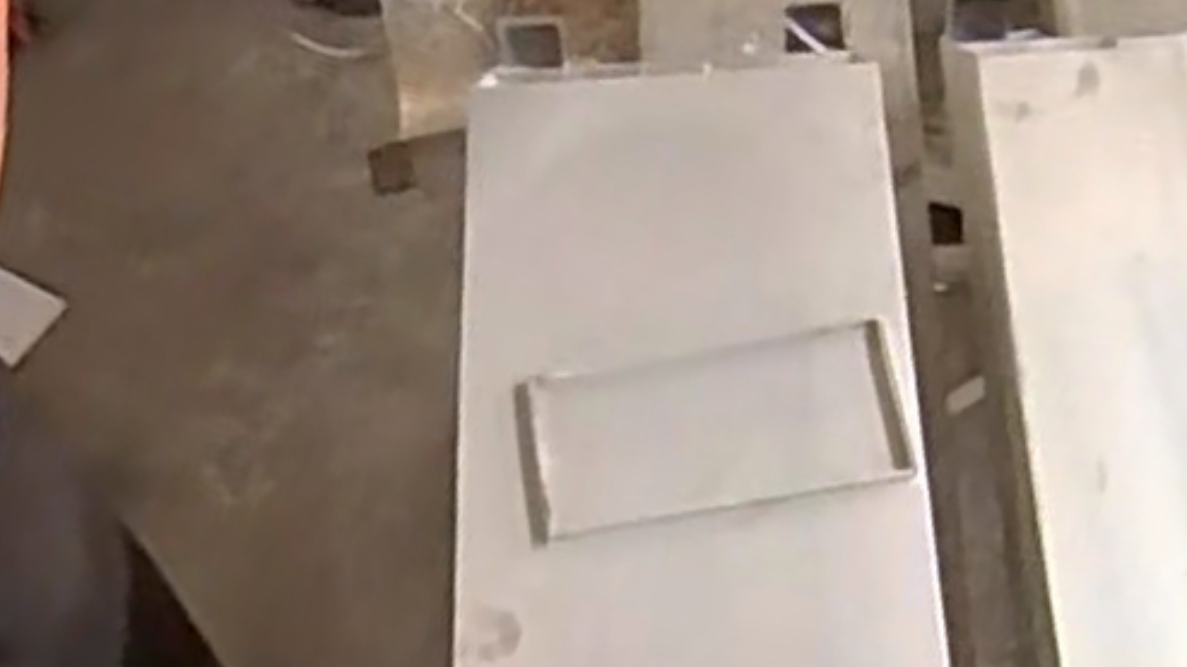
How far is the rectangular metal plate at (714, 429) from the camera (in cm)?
52.5
